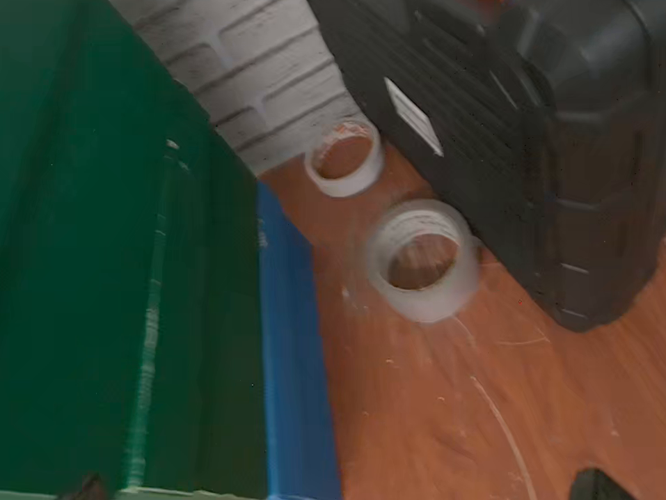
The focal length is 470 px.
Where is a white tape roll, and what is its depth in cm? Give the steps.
Location: (415, 219)
Endpoints: (385, 215), (464, 304)
Apparent size = √((464 − 385)² + (304 − 215)²) = 119 px
Actual size ≈ 10.5 cm
Depth = focal length × actual size / apparent size = 470 × 10.5 / 119 = 41.5 cm
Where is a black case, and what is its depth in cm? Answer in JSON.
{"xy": [558, 79], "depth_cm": 16.8}
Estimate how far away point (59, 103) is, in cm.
22.3
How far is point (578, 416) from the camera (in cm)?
35.0
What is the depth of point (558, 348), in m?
0.377
